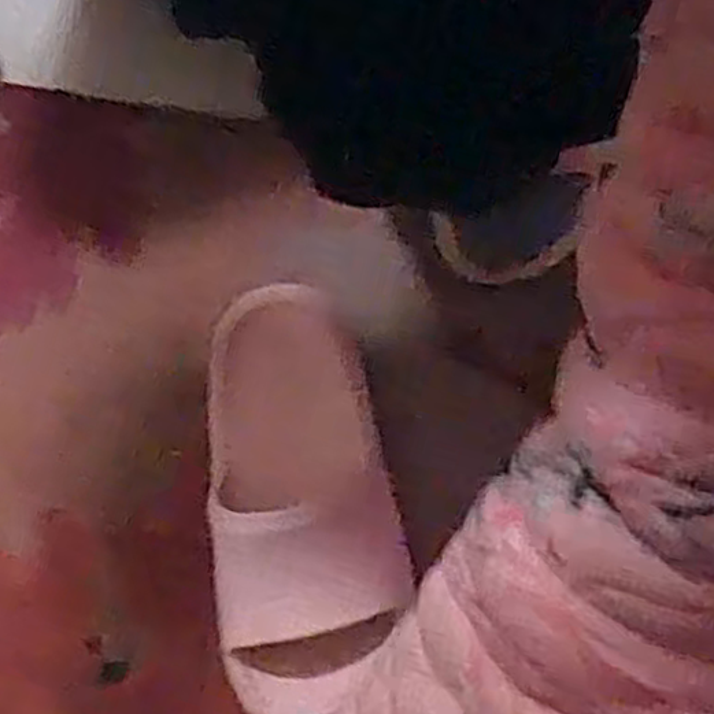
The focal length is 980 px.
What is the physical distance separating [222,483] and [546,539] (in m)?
0.289

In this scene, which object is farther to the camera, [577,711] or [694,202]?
[577,711]

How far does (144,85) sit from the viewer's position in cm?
70.0

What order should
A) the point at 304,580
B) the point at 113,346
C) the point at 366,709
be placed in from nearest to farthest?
the point at 366,709, the point at 304,580, the point at 113,346

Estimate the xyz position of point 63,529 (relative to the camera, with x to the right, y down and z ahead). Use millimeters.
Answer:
(-179, 105, 589)

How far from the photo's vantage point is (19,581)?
1.894 feet

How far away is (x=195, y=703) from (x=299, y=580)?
10.5 centimetres

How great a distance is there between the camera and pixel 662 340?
238 mm

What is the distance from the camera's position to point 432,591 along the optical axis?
1.075ft

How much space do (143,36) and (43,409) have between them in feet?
0.910

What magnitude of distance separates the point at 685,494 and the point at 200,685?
0.381m

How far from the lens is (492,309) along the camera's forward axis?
2.065 feet

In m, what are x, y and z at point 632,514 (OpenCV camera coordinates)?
(0.071, 0.041, 0.253)

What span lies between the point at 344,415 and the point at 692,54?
15.26 inches

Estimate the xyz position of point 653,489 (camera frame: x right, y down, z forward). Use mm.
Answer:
(74, 34, 247)

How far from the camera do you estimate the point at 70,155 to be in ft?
2.153

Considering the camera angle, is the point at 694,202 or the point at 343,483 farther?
the point at 343,483

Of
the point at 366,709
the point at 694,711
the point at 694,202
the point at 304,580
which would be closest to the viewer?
the point at 694,202

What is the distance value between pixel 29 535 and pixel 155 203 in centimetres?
22.7

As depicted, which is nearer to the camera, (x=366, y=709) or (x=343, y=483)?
(x=366, y=709)

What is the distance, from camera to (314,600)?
1.665 ft

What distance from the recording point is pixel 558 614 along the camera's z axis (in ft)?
0.890

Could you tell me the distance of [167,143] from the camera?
65.3cm
